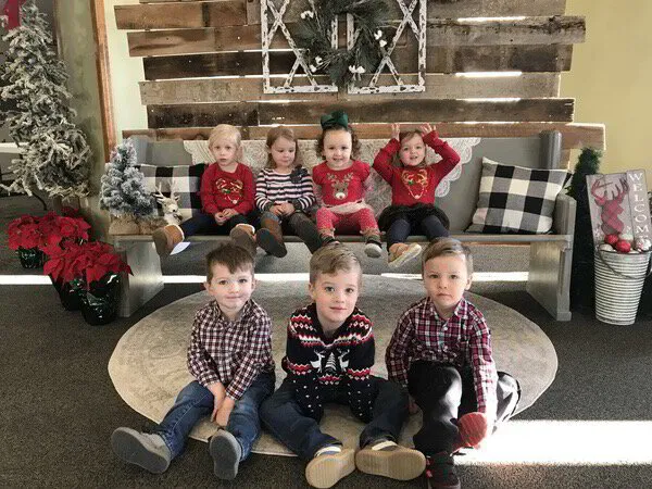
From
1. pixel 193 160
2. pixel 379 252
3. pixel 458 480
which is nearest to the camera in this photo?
pixel 458 480

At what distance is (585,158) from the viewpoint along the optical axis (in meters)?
3.17

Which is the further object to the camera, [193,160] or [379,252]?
[193,160]

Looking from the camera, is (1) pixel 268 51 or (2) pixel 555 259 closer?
(2) pixel 555 259

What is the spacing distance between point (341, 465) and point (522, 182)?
6.70 feet

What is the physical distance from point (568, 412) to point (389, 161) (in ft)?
5.26

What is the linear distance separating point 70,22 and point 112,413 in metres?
3.09

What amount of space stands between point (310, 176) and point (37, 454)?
194 cm

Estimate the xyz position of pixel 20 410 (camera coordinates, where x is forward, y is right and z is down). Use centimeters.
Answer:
(219, -113, 61)

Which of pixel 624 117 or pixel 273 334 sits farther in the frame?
pixel 624 117

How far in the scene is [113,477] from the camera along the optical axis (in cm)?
177

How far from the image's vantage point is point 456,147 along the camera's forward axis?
3.46 m

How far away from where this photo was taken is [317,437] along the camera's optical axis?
5.94ft

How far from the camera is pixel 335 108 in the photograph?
4246 millimetres

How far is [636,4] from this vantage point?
4625 mm

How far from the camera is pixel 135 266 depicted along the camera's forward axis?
329 cm

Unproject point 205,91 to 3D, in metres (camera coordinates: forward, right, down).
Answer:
(4.33, -0.88, -1.12)

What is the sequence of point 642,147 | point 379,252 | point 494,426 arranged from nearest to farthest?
point 494,426, point 379,252, point 642,147

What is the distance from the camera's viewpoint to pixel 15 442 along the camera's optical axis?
197 cm

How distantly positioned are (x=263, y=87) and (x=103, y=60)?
112 cm

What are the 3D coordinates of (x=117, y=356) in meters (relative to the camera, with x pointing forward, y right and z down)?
(2.64, -0.93, 0.50)

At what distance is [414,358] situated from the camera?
206 cm

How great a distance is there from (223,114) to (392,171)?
1714 millimetres
